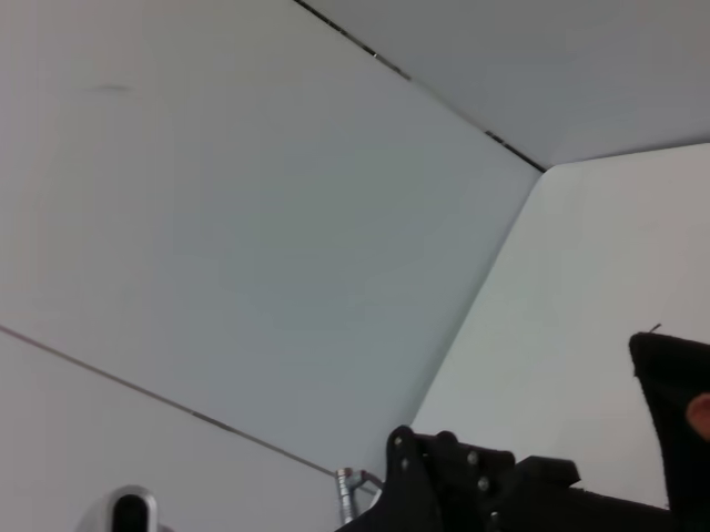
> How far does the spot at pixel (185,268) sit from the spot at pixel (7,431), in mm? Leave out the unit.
208
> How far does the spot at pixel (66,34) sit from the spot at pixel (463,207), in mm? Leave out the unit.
426
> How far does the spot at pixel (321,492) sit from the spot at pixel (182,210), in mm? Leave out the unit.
325
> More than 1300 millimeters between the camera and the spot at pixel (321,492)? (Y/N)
N
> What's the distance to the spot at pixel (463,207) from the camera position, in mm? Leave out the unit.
751
